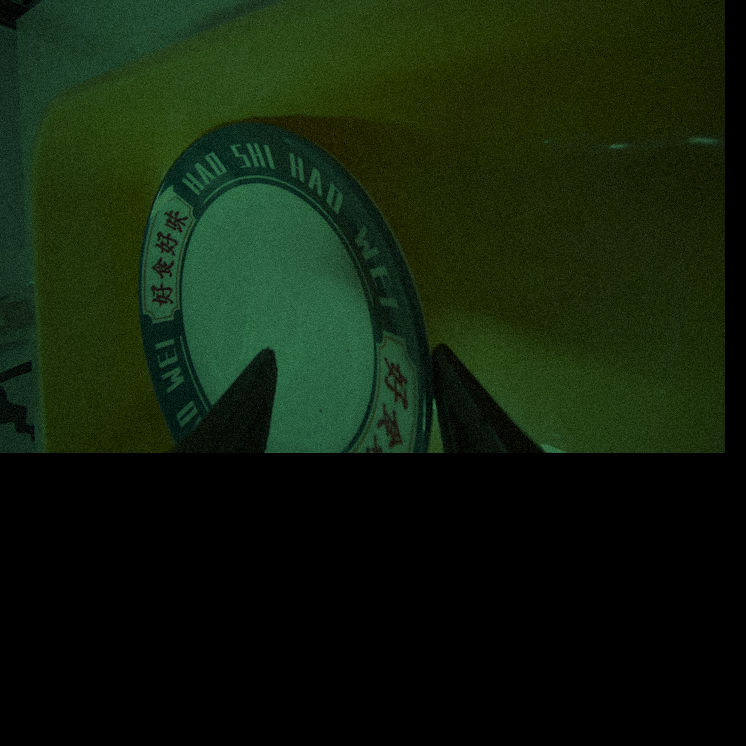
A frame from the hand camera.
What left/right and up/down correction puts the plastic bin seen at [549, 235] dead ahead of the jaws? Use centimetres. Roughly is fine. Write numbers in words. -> Eight centimetres to the right; four centimetres up.
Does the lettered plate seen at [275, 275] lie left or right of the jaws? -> Left.
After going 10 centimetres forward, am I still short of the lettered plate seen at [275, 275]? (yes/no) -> No.
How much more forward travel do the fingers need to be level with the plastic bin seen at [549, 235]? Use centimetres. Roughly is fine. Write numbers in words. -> Two centimetres.
